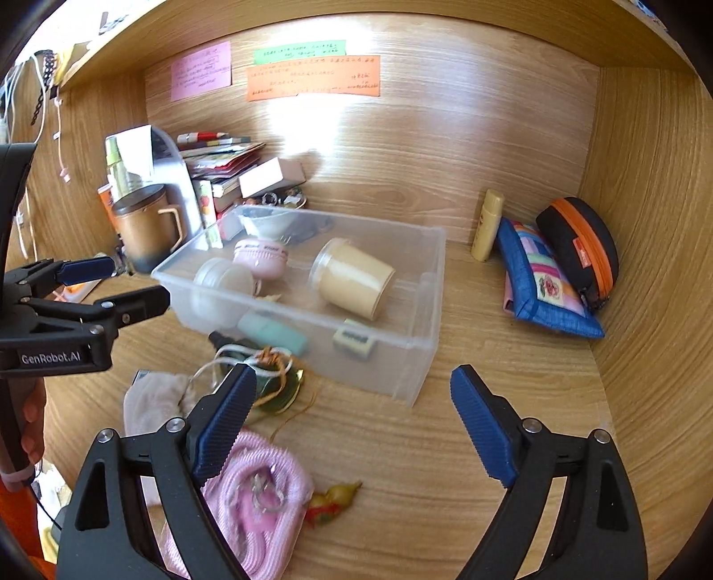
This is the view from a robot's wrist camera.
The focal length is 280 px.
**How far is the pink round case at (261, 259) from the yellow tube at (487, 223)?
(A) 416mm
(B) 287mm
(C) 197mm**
B

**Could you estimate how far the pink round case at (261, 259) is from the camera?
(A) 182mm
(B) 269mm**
B

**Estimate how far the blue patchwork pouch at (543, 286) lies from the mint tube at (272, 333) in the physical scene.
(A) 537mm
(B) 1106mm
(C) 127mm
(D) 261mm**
D

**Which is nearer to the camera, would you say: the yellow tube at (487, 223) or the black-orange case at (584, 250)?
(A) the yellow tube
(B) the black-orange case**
B

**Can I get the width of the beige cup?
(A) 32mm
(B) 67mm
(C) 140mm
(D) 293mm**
B

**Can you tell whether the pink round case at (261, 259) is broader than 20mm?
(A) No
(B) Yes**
B

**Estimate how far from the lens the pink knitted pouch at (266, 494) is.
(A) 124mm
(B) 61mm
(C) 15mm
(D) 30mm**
A

